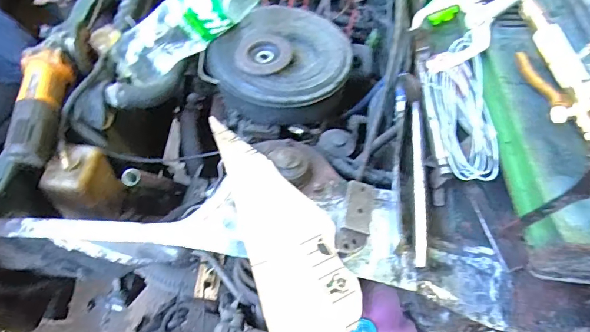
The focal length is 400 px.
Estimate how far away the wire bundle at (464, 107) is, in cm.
56.7
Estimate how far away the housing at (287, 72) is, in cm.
71.4
